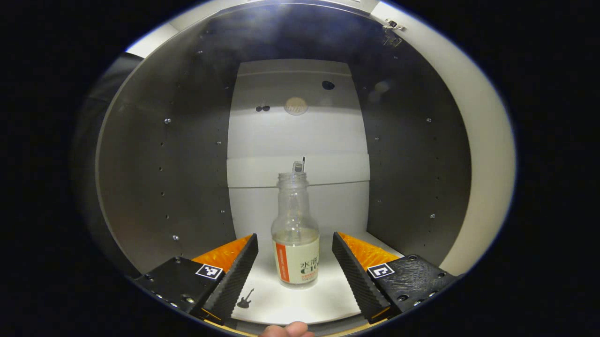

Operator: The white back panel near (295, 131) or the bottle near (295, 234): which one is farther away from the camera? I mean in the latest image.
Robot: I'd go with the white back panel.
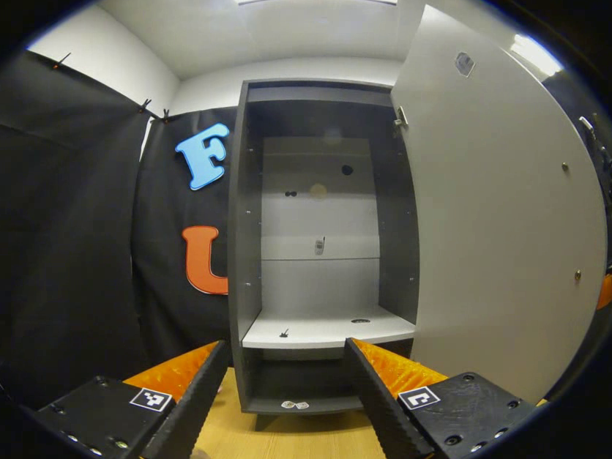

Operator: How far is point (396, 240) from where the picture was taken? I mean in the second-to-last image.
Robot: Looks like 0.21 m.
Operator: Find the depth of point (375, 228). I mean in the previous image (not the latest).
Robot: 0.30 m.
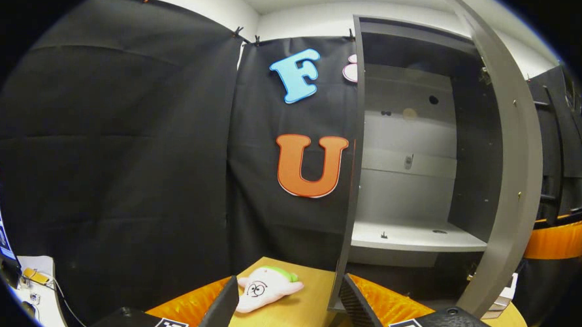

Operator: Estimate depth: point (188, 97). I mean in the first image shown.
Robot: Somewhere near 0.15 m.
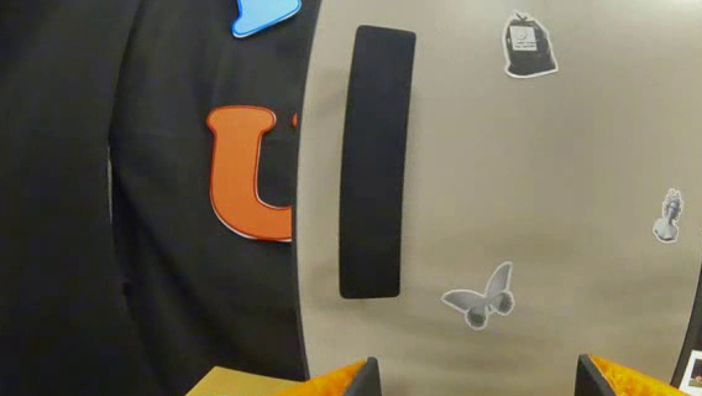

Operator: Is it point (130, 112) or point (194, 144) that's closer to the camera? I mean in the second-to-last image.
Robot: I'd say point (130, 112).
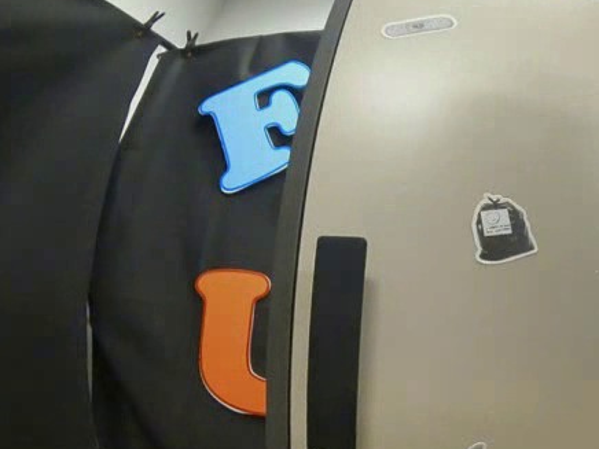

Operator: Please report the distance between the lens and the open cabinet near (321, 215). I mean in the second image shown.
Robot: The open cabinet near (321, 215) sits about 0.66 m away.
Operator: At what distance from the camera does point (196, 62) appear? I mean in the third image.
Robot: It's 0.79 m away.
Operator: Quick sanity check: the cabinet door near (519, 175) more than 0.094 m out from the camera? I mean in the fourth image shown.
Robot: yep
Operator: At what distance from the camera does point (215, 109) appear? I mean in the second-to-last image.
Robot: Maybe 0.79 m.
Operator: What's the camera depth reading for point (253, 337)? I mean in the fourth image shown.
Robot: I'd say 0.82 m.
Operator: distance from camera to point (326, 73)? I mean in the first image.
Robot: Close to 0.34 m.
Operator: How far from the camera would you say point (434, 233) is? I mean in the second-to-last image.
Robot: Roughly 0.21 m from the viewpoint.
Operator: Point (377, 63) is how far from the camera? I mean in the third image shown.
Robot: About 0.61 m.
